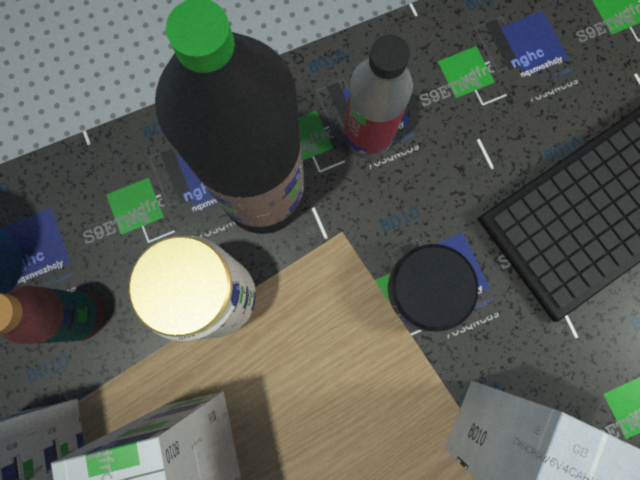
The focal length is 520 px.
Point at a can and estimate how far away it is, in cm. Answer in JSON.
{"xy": [433, 288], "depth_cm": 50.1}
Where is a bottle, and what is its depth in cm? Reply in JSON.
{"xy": [49, 315], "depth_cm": 42.5}
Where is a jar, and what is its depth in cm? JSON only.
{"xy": [190, 289], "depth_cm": 38.8}
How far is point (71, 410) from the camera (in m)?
0.50
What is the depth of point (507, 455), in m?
0.37
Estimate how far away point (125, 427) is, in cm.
39.8
